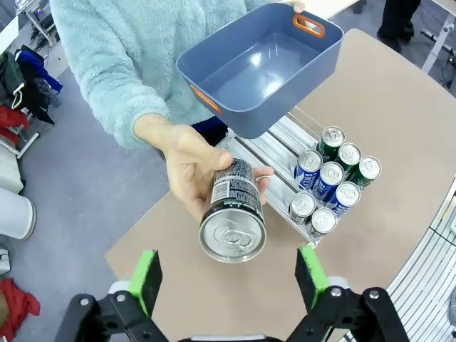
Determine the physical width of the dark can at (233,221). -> 1.9 in
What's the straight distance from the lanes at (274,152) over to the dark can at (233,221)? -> 20.2 in
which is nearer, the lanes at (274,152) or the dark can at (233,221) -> the dark can
